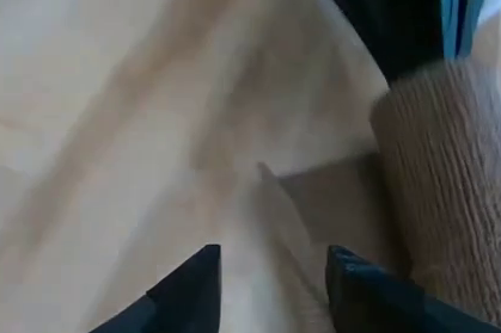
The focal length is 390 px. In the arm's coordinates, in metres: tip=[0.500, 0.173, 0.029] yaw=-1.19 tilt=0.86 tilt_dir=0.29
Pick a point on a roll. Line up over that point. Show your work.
Roll: pixel (466, 205)
Going straight down, the gripper lands at: (259, 291)
Offset right in the image ~ 0.061 m
Offset up in the image ~ 0.020 m
Image right, in the arm's axes = (cos(yaw), sin(yaw)) = (cos(-1.19), sin(-1.19)) = (0.372, -0.928)
Image up, in the arm's axes = (-sin(yaw), cos(yaw)) = (0.928, 0.372)
Move = offset right * image right + offset up * image up = 0.061 * (0.372, -0.928) + 0.020 * (0.928, 0.372) = (0.041, -0.049) m
Target = tip + move = (0.500, 0.173) + (0.041, -0.049) = (0.541, 0.124) m
Distance to move = sqrt(0.041**2 + (-0.049)**2) = 0.064 m
Lined up to begin with (within 0.02 m)? 0.064 >= 0.02, so no
